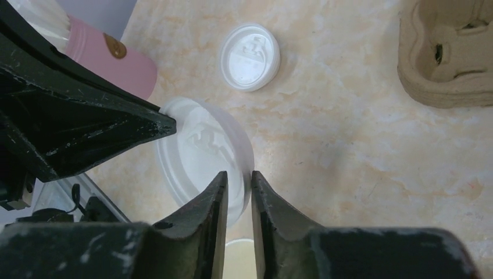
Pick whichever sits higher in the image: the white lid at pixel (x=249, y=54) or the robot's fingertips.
the white lid at pixel (x=249, y=54)

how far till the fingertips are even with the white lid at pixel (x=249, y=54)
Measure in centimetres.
24.6

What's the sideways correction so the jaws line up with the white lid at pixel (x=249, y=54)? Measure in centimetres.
right by 0.8

